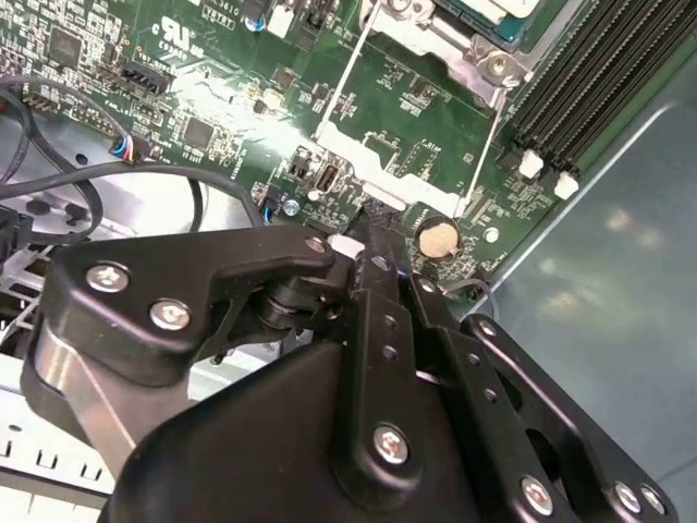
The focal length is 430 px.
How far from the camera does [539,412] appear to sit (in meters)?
0.099

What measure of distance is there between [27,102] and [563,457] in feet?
0.763

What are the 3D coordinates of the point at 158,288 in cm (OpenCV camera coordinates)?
(-3.2, 0.5, 7.3)

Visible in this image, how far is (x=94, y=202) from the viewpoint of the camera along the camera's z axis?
0.640ft

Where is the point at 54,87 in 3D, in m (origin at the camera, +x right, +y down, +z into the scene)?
(-0.122, -0.072, 0.179)

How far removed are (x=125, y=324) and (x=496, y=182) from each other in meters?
0.179

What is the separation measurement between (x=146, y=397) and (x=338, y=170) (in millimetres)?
145

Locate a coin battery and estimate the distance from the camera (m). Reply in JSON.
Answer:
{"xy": [438, 233], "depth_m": 0.212}

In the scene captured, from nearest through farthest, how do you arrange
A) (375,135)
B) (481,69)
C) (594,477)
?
(594,477)
(481,69)
(375,135)

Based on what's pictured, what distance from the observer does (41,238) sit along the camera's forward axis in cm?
20.5

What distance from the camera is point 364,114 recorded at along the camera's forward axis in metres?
0.185

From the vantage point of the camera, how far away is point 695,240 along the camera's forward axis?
142mm

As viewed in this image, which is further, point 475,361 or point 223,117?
point 223,117

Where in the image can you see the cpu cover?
[359, 153]

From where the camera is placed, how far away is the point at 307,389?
0.074 m

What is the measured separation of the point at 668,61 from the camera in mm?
172

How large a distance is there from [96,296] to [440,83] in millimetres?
158

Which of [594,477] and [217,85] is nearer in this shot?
[594,477]

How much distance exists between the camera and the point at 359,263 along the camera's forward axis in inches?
4.80
